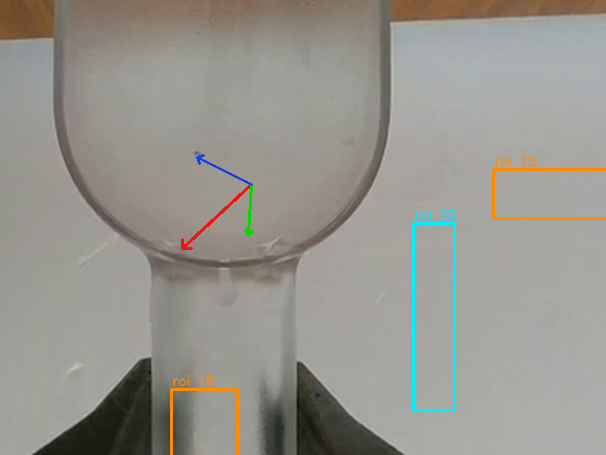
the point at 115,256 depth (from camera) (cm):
38.5
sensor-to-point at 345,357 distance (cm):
40.7
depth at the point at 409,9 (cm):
37.5
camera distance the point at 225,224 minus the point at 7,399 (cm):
-25.1
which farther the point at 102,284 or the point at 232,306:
point at 102,284
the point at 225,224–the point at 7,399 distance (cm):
31.0
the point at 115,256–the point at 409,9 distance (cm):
21.2
